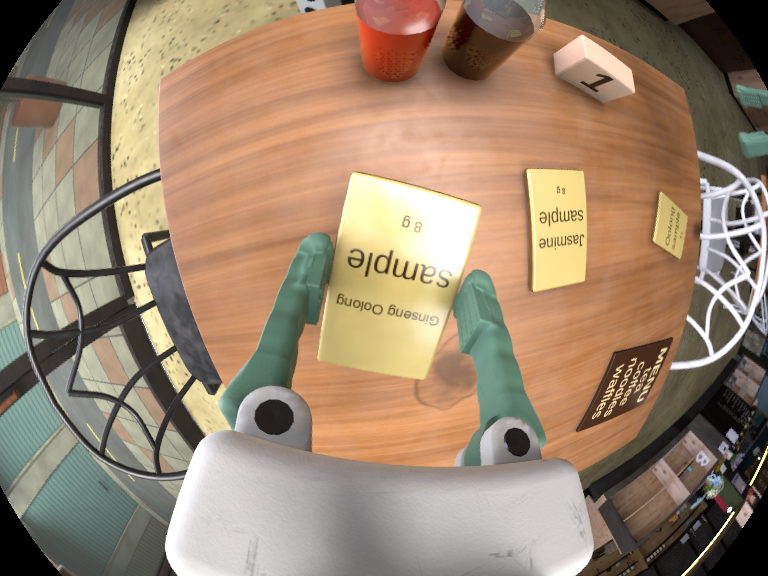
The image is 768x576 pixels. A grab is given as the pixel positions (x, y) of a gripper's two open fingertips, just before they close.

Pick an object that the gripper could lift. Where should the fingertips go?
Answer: [[663, 259], [673, 198]]

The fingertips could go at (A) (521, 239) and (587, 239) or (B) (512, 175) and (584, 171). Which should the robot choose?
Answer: A

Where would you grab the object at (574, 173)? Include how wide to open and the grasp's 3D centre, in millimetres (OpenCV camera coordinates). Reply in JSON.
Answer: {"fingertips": [[517, 232], [589, 225]], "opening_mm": 90, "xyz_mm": [157, -54, 196]}

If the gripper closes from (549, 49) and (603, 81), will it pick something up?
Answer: No

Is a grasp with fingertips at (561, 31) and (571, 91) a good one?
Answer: Yes

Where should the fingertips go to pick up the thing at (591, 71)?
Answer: [[570, 36], [609, 114]]

